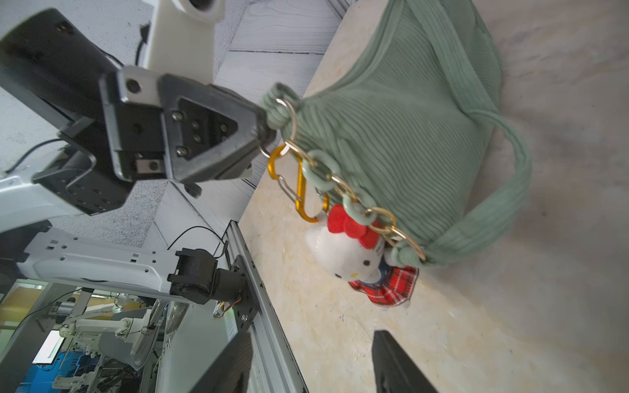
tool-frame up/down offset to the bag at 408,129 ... 7 centimetres up.
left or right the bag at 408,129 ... Right.
